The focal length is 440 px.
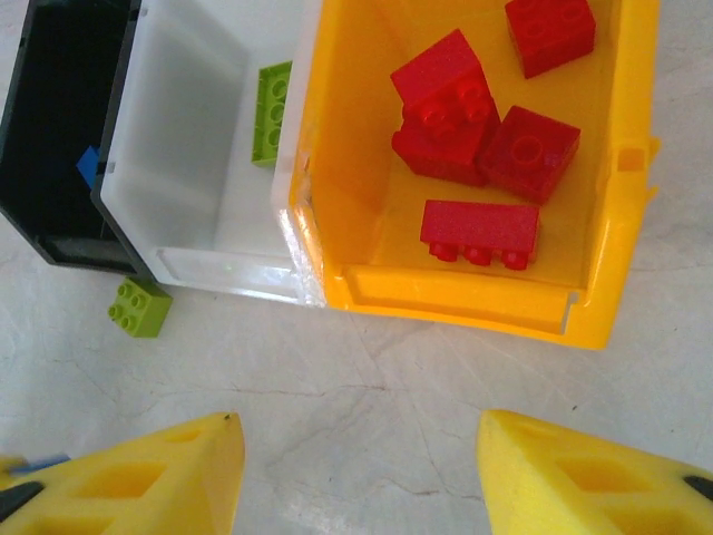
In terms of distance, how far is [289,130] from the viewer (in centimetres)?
18.2

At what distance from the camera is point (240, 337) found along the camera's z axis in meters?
0.276

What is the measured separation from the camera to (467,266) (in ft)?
0.701

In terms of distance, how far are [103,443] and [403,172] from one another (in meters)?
0.287

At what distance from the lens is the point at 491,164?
195 mm

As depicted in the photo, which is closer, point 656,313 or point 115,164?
point 656,313

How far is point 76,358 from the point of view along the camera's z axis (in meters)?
0.343

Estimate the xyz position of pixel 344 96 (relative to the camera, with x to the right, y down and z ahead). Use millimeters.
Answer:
(-3, -75, 189)

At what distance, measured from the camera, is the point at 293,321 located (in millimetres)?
261

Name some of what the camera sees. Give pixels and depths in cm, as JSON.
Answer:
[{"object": "orange bin", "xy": [468, 301], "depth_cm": 17.8}]

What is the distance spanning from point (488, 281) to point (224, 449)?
0.401 feet

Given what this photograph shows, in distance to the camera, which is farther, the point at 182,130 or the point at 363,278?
the point at 182,130

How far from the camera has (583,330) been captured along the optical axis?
16.1 centimetres

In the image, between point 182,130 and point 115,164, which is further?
point 182,130

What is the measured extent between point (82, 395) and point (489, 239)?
32.3 cm

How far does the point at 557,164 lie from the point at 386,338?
11.8 centimetres

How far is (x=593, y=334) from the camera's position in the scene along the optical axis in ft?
0.526

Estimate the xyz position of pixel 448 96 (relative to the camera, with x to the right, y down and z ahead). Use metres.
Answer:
(0.039, -0.069, 0.174)
